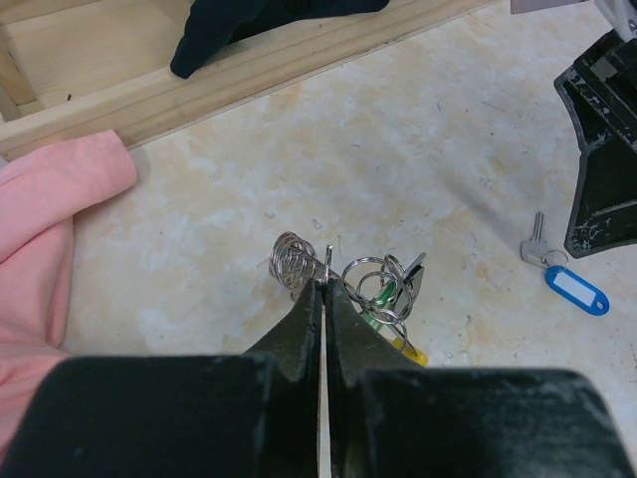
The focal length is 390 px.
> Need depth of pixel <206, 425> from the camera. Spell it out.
three centimetres
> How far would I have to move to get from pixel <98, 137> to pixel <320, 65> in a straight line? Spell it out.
twenty-two centimetres
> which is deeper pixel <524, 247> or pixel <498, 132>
pixel <498, 132>
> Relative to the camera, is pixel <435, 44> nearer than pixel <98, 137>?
no
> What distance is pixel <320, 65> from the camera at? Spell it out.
thirty-nine centimetres
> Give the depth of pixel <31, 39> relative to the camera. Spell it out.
thirty-nine centimetres
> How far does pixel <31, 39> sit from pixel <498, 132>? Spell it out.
forty-seven centimetres
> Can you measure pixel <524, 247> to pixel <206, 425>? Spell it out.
thirty-two centimetres
